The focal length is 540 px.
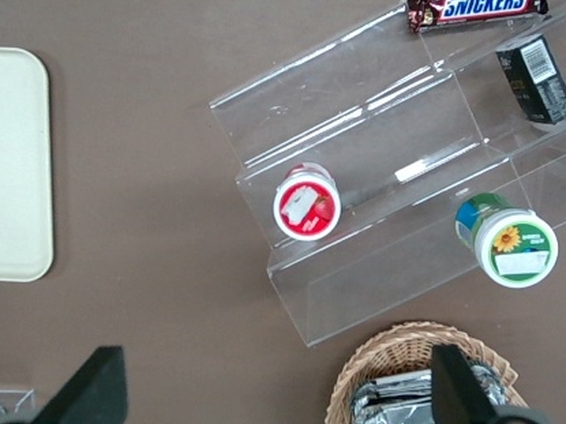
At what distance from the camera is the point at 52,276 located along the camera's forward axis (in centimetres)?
63.5

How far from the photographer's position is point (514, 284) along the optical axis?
0.344 metres

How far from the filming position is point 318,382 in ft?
2.105

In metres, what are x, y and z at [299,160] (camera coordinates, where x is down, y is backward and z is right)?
(-0.055, -0.568, 0.017)

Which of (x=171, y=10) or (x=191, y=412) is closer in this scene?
(x=171, y=10)

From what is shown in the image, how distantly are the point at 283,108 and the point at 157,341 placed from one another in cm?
30.3

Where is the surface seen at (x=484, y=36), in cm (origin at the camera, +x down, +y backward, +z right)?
(-17.7, -52.3, 20.4)

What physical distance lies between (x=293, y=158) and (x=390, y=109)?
0.371ft

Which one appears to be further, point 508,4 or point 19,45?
point 19,45

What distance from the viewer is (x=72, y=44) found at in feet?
1.857

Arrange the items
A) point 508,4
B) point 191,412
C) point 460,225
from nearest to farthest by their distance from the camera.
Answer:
point 460,225, point 508,4, point 191,412

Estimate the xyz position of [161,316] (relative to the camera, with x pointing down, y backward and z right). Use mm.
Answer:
(118, -636, -136)

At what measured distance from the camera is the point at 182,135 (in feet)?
1.902

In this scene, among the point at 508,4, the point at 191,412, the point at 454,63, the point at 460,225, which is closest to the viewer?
the point at 460,225

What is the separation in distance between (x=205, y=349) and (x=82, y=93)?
31.4cm

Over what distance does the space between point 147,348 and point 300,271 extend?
0.658ft

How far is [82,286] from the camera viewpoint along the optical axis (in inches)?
24.99

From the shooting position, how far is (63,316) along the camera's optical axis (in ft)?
2.122

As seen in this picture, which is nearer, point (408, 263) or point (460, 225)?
point (460, 225)

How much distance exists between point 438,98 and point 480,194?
0.590 feet

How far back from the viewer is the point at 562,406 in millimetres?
629

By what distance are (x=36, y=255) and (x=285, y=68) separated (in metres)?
0.345

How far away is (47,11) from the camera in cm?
56.0
